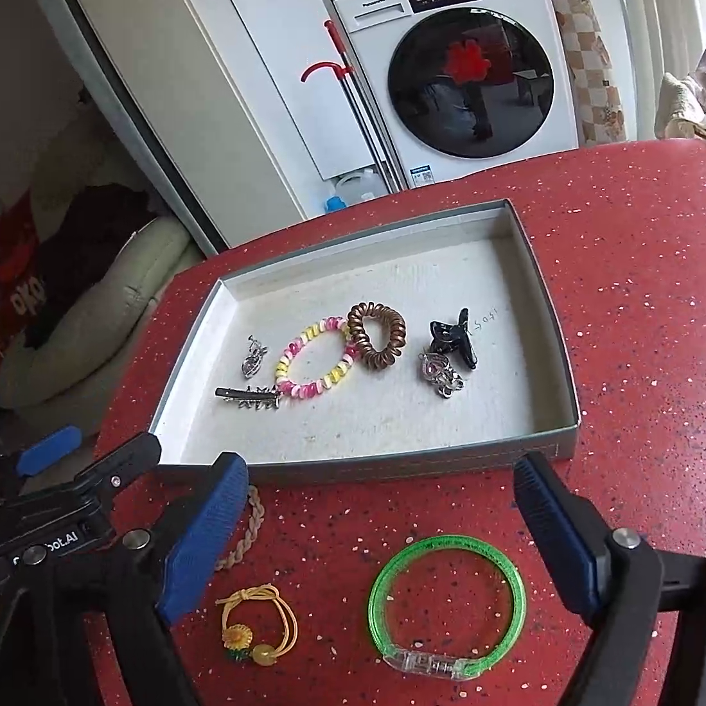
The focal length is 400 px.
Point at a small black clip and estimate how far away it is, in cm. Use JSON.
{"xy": [448, 336], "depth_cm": 24.5}
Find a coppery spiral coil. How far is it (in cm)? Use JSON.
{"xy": [391, 319], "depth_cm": 27.8}
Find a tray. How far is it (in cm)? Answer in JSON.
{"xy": [384, 424], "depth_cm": 24.1}
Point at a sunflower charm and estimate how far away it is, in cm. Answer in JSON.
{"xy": [238, 638], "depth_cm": 17.2}
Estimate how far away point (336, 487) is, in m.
0.228
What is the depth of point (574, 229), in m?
0.297
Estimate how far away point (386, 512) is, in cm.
20.7
